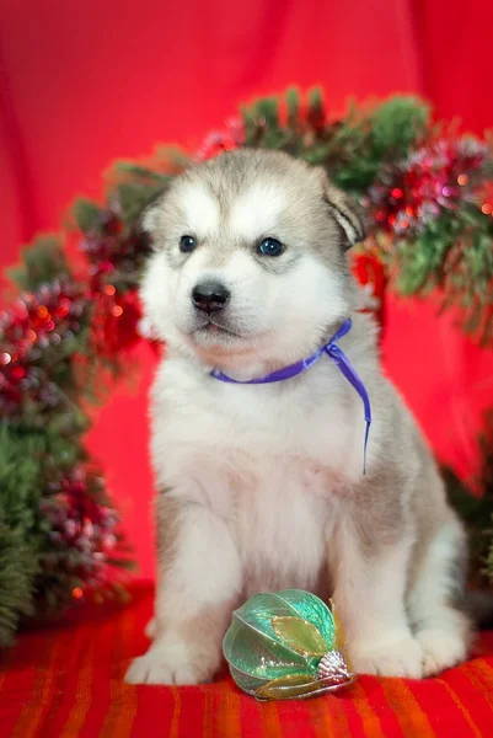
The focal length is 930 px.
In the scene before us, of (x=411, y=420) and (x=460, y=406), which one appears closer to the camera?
(x=411, y=420)

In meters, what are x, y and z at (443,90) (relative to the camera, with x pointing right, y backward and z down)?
(0.80, -3.76, -1.13)

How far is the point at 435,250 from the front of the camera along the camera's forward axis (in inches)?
107

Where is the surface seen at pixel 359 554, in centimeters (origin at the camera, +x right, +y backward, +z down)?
(27, -220, 44)

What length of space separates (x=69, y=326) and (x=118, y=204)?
1.34 feet

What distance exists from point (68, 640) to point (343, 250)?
1311 mm

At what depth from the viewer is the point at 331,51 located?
364 centimetres

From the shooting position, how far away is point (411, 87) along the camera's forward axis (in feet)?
12.3

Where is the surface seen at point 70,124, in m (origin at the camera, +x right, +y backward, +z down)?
(-0.69, -3.63, -0.96)

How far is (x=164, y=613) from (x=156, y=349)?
3.19ft

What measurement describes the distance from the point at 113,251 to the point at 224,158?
614 millimetres

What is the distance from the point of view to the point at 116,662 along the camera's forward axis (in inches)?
93.1

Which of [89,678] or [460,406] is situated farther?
[460,406]

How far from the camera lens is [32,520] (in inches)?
101

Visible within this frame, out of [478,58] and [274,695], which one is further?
[478,58]

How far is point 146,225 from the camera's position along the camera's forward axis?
2.53m

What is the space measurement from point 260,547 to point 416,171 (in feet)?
3.92

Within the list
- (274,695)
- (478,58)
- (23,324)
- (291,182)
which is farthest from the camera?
(478,58)

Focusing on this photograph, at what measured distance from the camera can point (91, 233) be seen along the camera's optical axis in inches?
113

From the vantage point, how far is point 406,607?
2445 mm

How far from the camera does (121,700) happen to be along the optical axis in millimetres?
1946

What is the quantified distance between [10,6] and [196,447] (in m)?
2.13

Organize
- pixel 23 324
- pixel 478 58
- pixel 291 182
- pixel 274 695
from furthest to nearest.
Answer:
pixel 478 58
pixel 23 324
pixel 291 182
pixel 274 695
